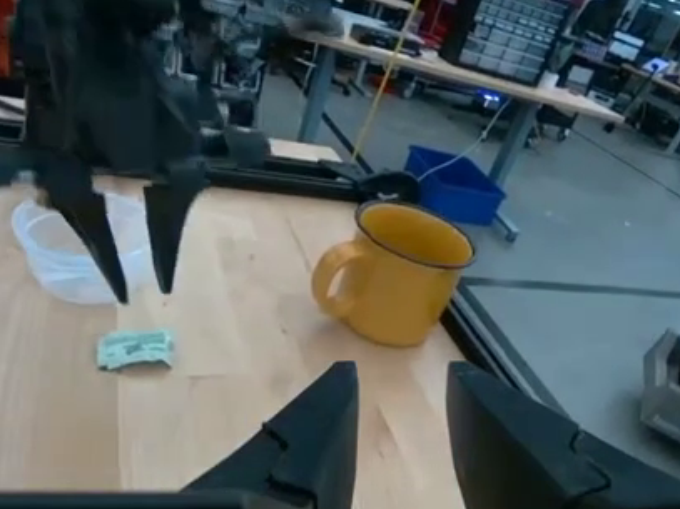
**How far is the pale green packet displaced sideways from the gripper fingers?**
left: 0.170m

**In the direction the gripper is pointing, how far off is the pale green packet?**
0.253m

